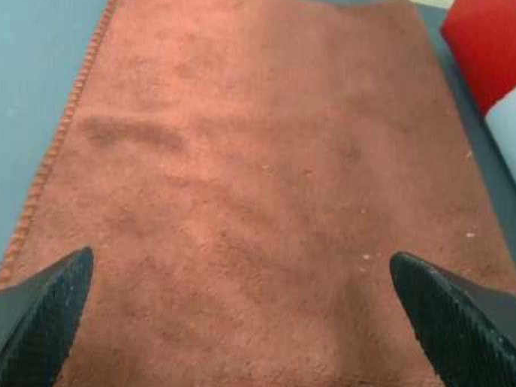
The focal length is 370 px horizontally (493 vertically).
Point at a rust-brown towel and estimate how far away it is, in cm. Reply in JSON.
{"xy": [257, 143], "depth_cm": 18.1}
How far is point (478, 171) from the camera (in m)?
0.186
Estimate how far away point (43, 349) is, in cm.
9.0
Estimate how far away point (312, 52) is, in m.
0.224
